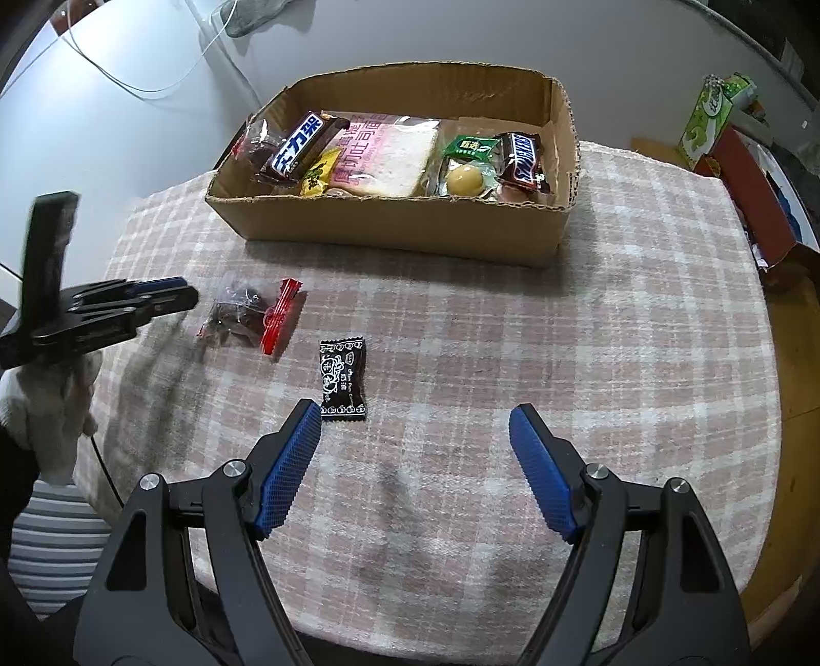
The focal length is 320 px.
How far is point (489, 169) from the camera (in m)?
0.20
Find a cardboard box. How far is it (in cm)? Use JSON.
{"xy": [522, 234], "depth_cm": 15.9}
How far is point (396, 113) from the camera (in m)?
0.26
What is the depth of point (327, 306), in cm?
20.8
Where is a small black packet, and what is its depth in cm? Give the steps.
Pixel: (340, 357)
Endpoints: (342, 340), (343, 419)
Apparent size = sqrt((343 - 342)**2 + (419 - 340)**2) = 79 px
True size ~ 4.9 cm
Distance = focal length * true size / apparent size = 320 * 4.9 / 79 = 19.8 cm
